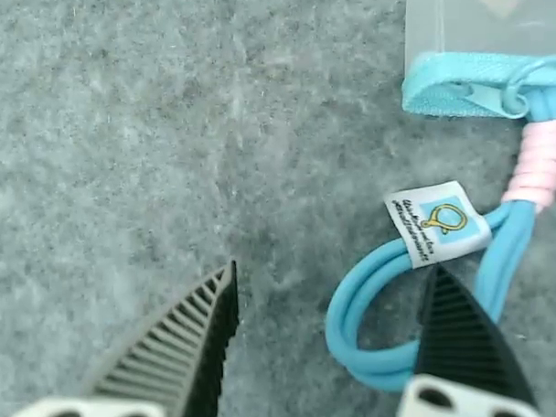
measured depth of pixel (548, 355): 12.9 cm
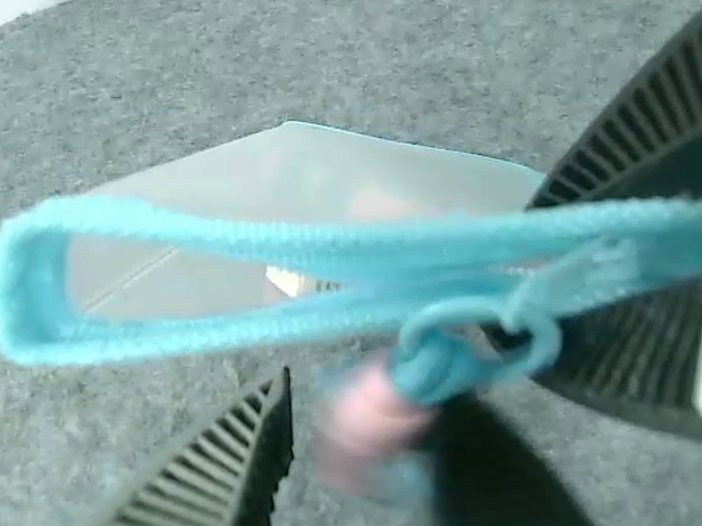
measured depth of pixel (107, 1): 33.5 cm
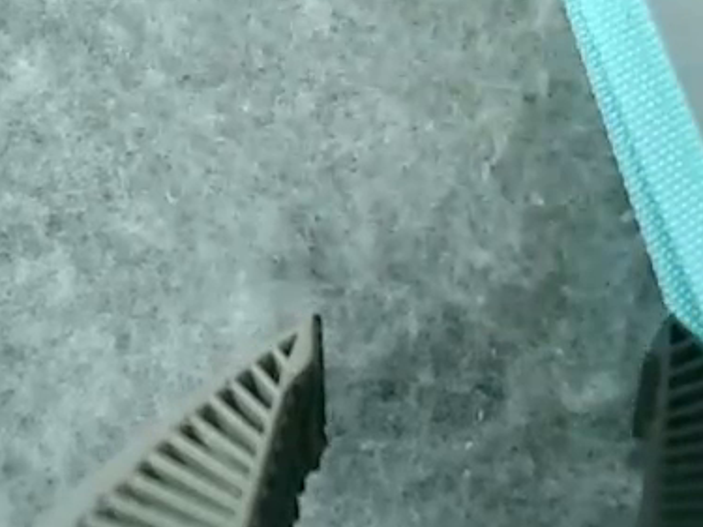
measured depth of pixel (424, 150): 15.1 cm
